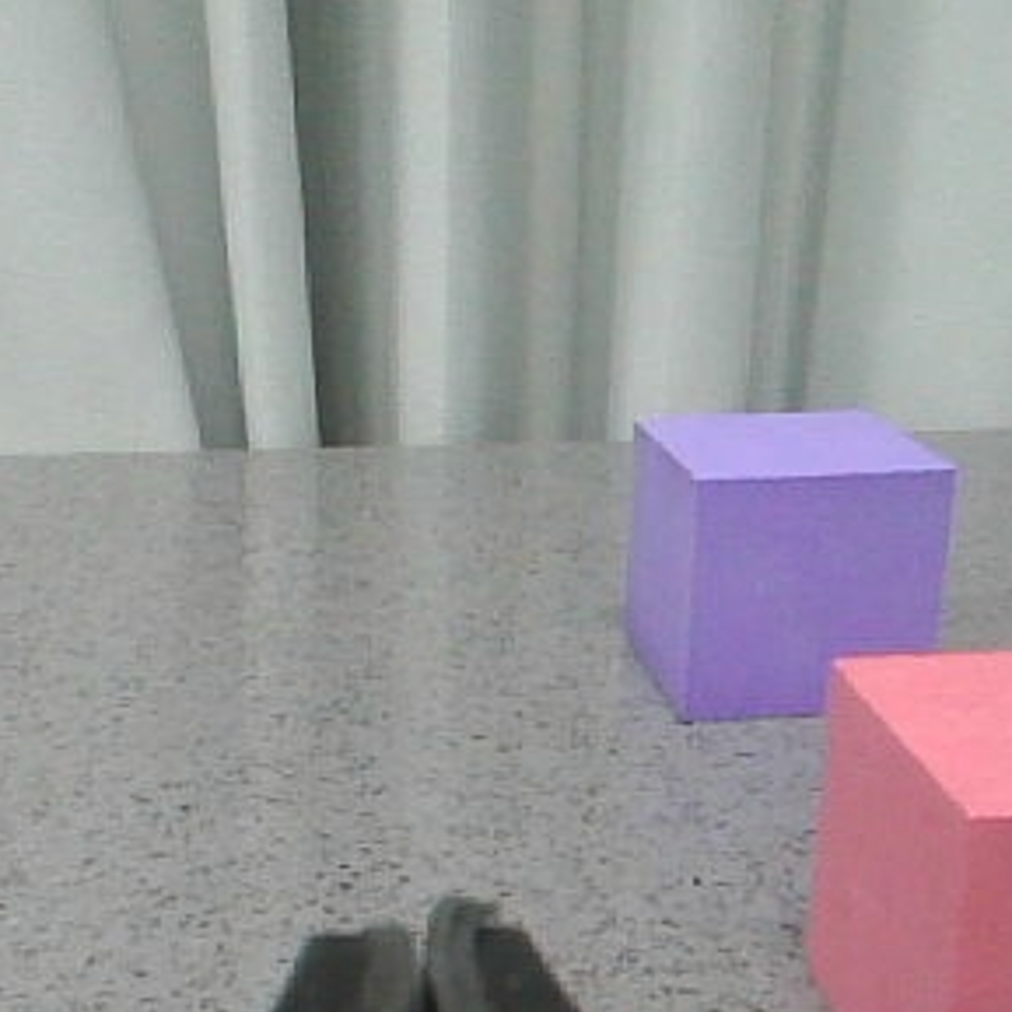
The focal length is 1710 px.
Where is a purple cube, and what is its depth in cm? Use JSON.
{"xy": [786, 548], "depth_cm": 39.2}
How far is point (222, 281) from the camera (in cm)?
65.6
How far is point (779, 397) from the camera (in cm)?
70.6
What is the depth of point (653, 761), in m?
0.386
